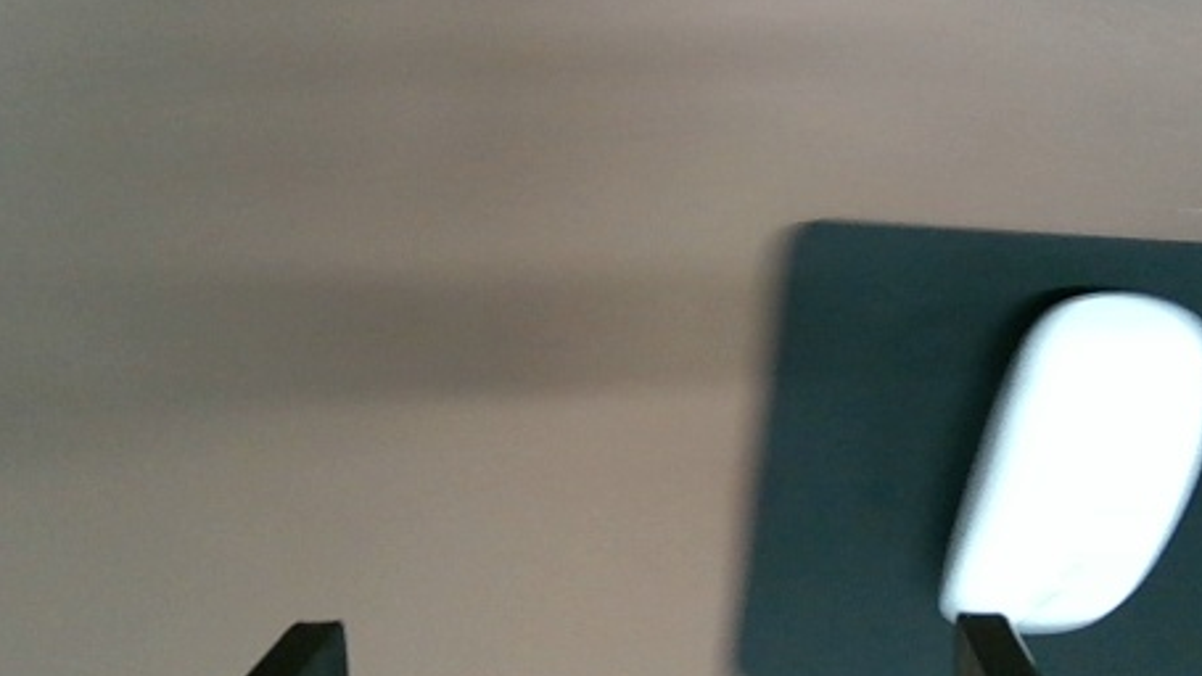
If this photo were printed on thin paper and viewed from the front, which side would the mouse be on, right or left?
right
Suppose the planner mirrors the frame horizontally. Which side, right or left, holds the mouse?
left
